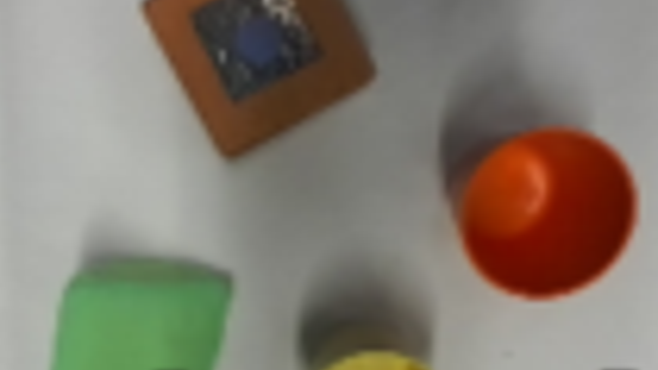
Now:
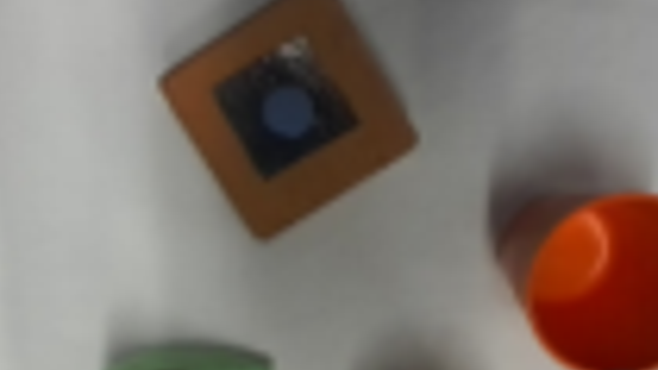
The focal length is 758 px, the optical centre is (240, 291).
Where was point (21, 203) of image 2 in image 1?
[9, 114]
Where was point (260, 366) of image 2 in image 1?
[221, 281]
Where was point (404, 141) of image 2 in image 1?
[363, 74]
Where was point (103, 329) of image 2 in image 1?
[78, 237]
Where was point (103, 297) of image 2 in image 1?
[80, 208]
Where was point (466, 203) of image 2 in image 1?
[419, 139]
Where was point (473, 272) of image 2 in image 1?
[421, 204]
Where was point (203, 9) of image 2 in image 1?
out of view
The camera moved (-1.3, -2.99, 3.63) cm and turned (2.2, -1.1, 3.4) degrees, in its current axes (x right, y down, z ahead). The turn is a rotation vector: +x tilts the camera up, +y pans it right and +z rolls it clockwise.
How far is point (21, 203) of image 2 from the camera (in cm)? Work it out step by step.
Same point in image 1: (9, 114)
Lens distortion: small
Without the rotation = (9, 114) rotated by (-2.2, 1.1, -3.4) degrees = (17, 159)
Parallax in y = 159 − 203 = -44 px
Pixels from centre = 159 − 291 = -132 px
Depth = (focal length × move down − pixels from centre × move ahead) ÷ parallax = (758 × (-2.99) − (-132) × 3.63) ÷ (-44) = (-2266.42 − (-479.16)) ÷ (-44) = -1787.26 ÷ (-44) = 40.6 cm
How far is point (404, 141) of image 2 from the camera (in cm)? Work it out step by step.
Same point in image 1: (363, 74)
Lens distortion: small
Without the rotation = (363, 74) rotated by (-2.2, 1.1, -3.4) degrees = (364, 97)
Parallax in y = 97 − 141 = -44 px
Pixels from centre = 97 − 291 = -194 px
Depth = (focal length × move down − pixels from centre × move ahead) ÷ parallax = (758 × (-2.99) − (-194) × 3.63) ÷ (-44) = (-2266.42 − (-704.22)) ÷ (-44) = -1562.2 ÷ (-44) = 35.5 cm
